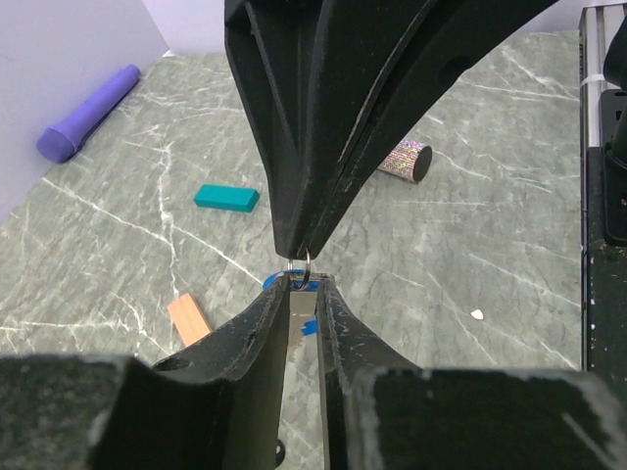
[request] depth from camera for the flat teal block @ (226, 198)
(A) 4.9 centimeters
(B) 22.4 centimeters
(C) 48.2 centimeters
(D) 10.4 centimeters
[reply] (C)
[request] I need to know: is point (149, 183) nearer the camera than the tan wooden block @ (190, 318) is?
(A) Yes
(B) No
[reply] (B)
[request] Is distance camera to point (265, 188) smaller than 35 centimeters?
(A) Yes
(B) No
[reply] (B)
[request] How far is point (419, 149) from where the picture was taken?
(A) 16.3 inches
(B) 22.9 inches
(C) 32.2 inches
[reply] (A)
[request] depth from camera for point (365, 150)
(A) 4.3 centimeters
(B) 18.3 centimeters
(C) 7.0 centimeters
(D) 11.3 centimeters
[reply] (D)
